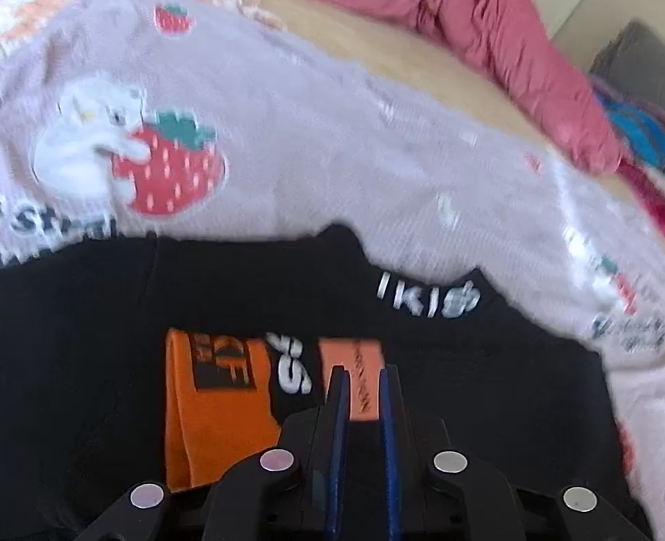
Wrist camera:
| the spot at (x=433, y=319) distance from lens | 29 centimeters |
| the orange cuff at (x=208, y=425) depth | 17 centimeters |
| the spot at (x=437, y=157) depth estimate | 47 centimeters |
